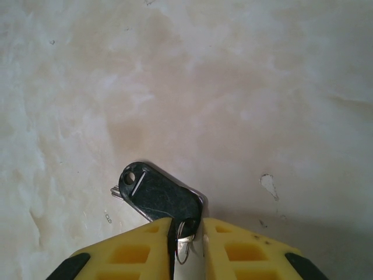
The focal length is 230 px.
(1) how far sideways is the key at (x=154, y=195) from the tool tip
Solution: Left 0.6 in.
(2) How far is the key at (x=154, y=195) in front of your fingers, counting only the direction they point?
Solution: 0.9 in.
